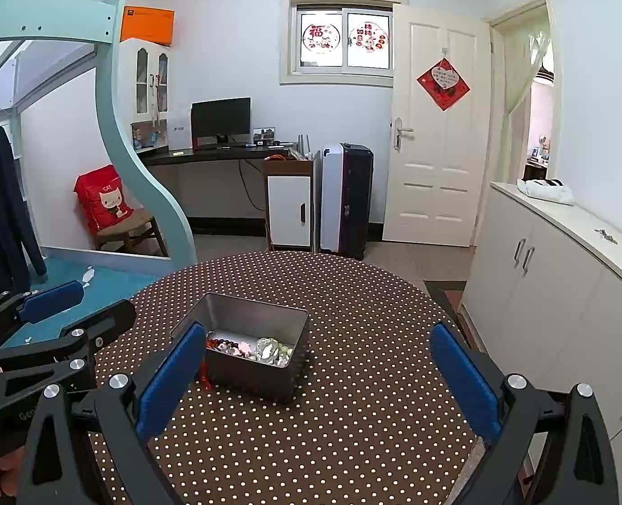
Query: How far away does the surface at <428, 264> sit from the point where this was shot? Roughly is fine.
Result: The distance between the camera and the surface at <428, 264> comes out to 7 feet.
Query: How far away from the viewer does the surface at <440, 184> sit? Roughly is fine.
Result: The surface at <440, 184> lies at roughly 7 feet from the camera.
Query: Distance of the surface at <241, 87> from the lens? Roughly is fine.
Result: The distance between the lens and the surface at <241, 87> is 6 feet.
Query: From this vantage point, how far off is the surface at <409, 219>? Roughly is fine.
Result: From where the picture was taken, the surface at <409, 219> is about 7 feet away.
